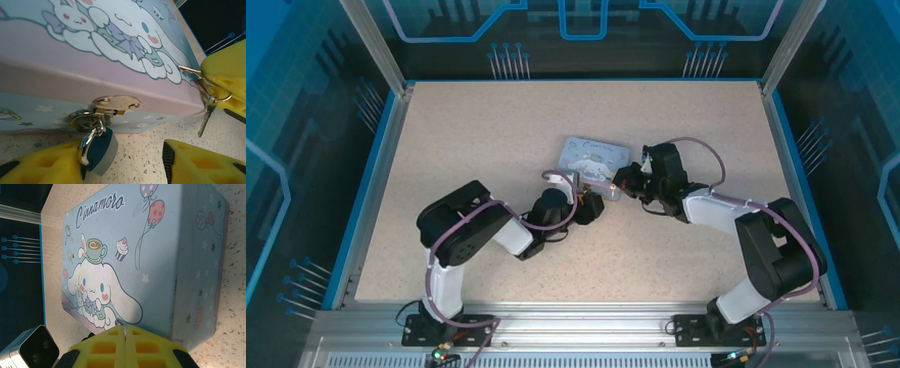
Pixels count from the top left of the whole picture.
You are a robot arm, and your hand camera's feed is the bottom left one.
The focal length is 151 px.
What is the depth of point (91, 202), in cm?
13.2
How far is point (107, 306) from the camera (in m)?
0.12
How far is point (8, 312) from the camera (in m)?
0.61
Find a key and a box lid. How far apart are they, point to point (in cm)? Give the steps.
Key: at (119, 322), depth ≈ 10.7 cm
Box lid: at (153, 249), depth ≈ 8.2 cm
Difference in the image plane ≈ 5.1 cm
Depth difference = 10.7 - 8.2 = 2.5 cm
Straight-line distance = √(difference in the image plane² + depth difference²) = √(5.1² + 2.5²) = 5.7 cm
